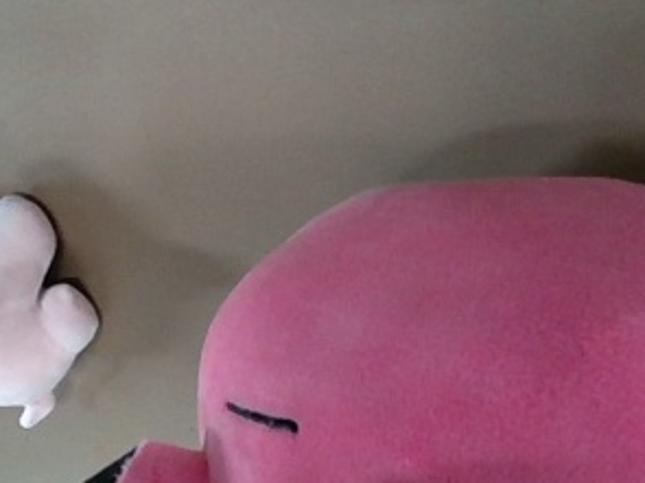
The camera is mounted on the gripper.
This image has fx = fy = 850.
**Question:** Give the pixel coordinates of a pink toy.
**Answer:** (547, 444)

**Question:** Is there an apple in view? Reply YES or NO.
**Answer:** NO

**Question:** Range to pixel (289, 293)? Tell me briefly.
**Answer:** About 0.211 m from the camera.

